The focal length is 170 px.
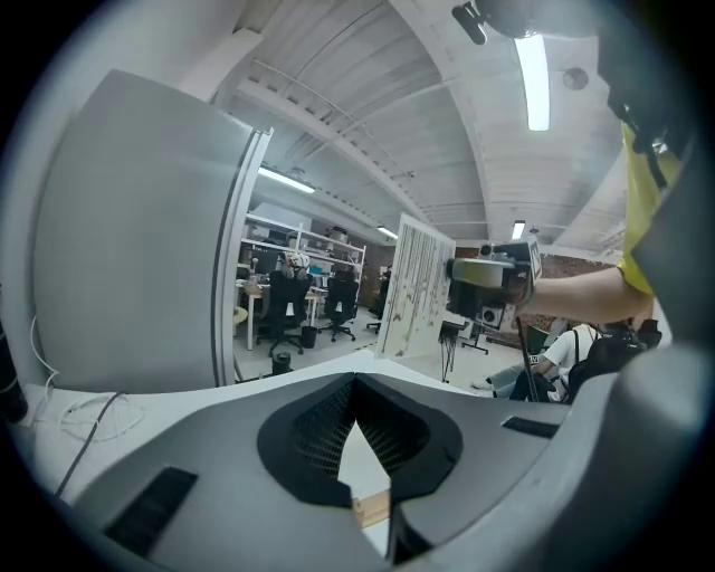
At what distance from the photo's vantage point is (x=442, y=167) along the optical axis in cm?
208.0

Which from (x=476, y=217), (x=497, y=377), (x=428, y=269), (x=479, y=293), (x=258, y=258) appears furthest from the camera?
(x=476, y=217)

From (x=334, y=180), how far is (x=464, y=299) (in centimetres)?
364.6

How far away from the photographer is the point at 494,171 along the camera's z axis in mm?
1777

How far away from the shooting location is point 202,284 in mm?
340

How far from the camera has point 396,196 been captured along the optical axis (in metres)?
2.95

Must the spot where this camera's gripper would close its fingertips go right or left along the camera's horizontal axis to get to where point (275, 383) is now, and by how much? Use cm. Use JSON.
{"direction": "left", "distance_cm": 24.3}

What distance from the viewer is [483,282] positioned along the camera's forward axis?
17.0 cm

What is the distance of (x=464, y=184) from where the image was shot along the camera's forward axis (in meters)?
2.33

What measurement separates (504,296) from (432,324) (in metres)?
0.12

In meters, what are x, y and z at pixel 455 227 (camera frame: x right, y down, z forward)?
(2.606, -1.559, 4.026)

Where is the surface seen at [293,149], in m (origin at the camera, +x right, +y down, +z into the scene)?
(-1.039, -2.184, 2.160)

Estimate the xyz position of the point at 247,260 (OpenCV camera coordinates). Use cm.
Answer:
(-188.8, -41.6, 255.5)

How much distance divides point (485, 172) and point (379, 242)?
140.19 inches

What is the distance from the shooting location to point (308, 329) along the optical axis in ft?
7.62

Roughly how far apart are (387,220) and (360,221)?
81.0 cm

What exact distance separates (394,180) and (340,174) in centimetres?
103.3

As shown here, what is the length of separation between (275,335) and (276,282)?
103.6 cm

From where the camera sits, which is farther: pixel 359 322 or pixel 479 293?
pixel 359 322

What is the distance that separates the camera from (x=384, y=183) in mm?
2620

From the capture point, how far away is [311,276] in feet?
6.66

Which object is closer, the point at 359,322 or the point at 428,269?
the point at 428,269

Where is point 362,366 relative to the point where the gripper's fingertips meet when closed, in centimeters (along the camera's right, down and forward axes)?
(0.9, 25.9, 49.3)

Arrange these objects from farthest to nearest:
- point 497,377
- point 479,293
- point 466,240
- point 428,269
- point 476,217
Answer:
point 466,240
point 476,217
point 497,377
point 479,293
point 428,269

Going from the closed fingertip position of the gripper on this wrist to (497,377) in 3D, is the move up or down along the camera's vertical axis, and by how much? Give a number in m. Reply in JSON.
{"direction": "down", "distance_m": 1.100}

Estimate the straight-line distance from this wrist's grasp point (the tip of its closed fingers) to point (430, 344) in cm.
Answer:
10.8

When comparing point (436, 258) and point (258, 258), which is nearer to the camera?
point (436, 258)
